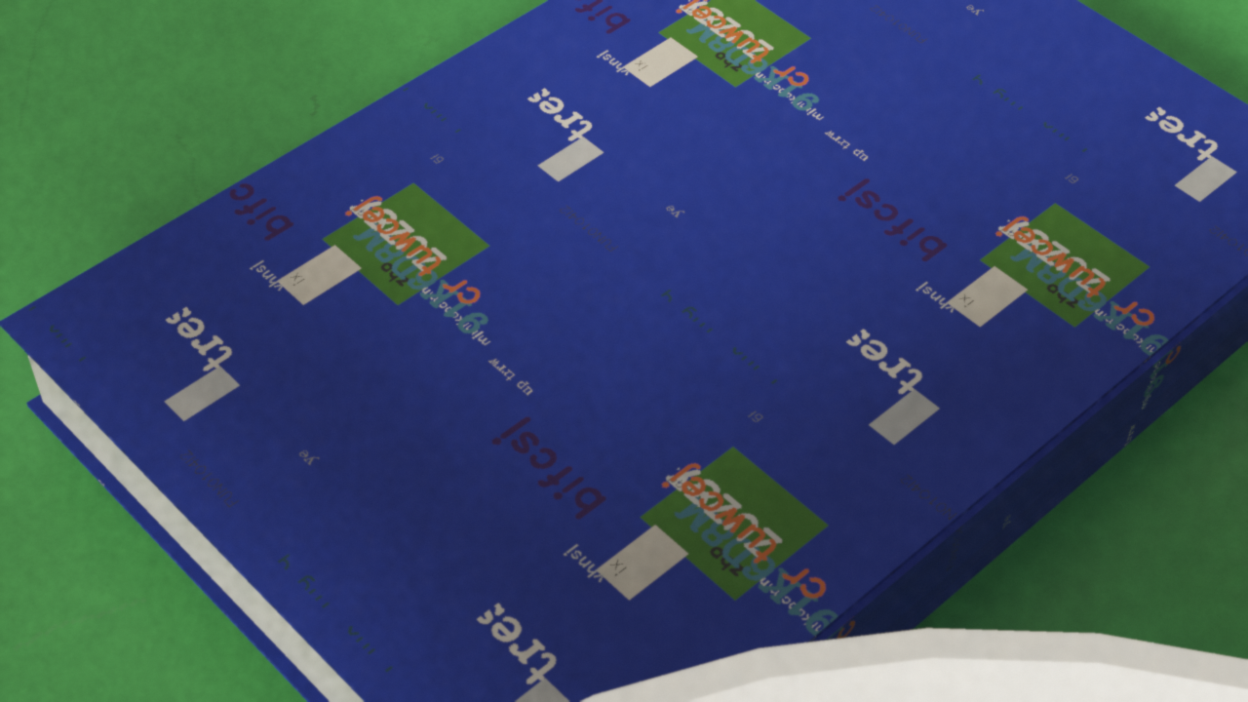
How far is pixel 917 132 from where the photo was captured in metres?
0.326

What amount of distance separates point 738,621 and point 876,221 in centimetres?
7.6

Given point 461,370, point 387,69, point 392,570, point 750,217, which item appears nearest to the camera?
point 392,570

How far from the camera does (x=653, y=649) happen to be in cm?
26.3

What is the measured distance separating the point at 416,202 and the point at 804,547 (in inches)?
3.36

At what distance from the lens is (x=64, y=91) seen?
36.0 centimetres

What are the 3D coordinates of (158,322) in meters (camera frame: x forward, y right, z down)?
(0.299, -0.068, -0.004)

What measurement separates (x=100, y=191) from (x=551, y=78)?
7.9cm

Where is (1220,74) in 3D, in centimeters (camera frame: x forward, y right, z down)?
(36.5, 10.7, -4.9)

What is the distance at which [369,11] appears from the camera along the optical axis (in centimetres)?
37.5

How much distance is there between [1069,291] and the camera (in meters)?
0.304

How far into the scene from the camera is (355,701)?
0.270 m

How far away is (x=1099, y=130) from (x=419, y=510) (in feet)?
0.421

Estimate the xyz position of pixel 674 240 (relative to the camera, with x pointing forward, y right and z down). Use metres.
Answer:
(0.310, 0.008, -0.017)

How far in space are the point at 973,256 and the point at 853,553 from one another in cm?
5.9

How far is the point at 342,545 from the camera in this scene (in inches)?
10.76

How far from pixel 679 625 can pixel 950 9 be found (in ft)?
0.434

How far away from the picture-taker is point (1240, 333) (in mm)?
319

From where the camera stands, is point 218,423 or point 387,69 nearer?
point 218,423

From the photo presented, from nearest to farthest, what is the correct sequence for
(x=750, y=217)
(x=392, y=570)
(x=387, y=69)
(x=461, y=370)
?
(x=392, y=570), (x=461, y=370), (x=750, y=217), (x=387, y=69)

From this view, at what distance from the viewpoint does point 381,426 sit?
0.940 ft

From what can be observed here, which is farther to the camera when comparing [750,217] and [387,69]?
[387,69]
